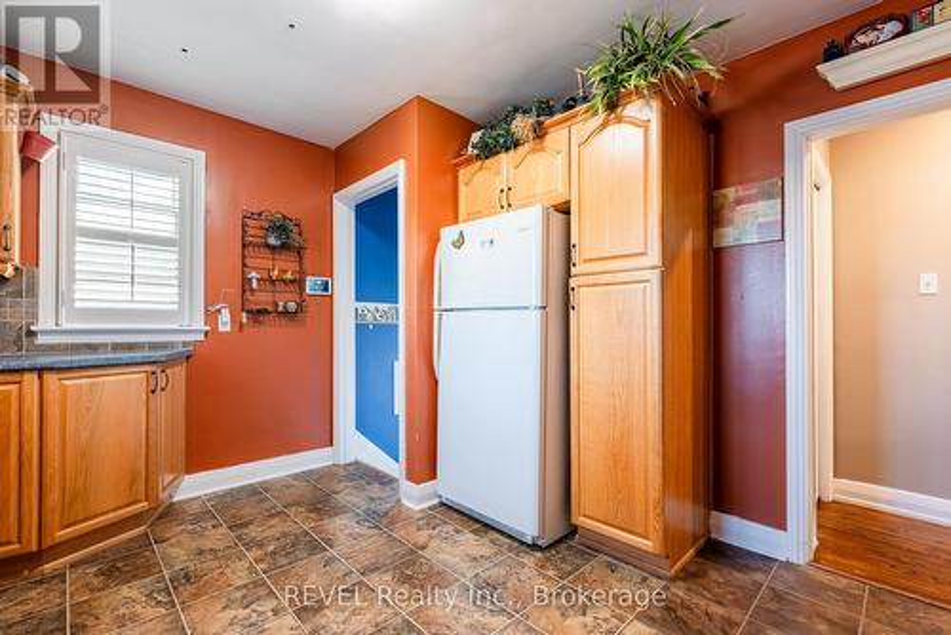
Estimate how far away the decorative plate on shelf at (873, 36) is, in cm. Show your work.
Endpoints: (846, 43), (908, 21)
Physical span ≈ 26.8 cm
Span in pixels = √((908 - 846)² + (43 - 21)²) = 66 px
Focal length ≈ 440 px
Distance from the camera = focal length × physical span / span in pixels = 440 × 26.8 / 66 = 178.7 cm
